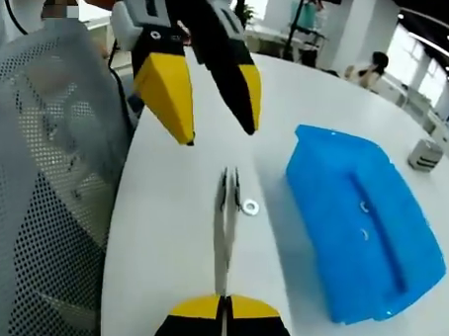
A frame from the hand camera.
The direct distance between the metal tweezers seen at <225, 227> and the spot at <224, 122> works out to 15.0 centimeters.
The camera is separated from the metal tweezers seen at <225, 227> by 15.3 centimeters.
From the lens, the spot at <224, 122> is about 26.1 centimeters away.
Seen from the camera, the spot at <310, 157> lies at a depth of 15.9 centimeters.
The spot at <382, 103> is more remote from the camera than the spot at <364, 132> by 30.9 centimeters.
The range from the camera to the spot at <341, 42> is 300.3 centimeters.
